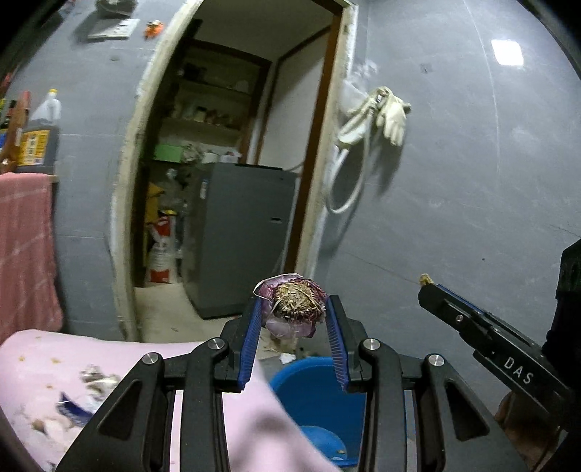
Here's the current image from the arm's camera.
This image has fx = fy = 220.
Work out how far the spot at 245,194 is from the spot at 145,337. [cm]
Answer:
I'd say 89.0cm.
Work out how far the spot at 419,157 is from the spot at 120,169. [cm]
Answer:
I'd say 93.8cm.
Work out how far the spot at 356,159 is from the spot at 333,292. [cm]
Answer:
I'd say 57.2cm.
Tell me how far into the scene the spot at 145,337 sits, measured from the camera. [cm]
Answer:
84.9cm.
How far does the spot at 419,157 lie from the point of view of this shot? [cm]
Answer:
62.8cm from the camera.
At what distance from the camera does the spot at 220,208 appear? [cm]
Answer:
Somewhere near 102.0cm.
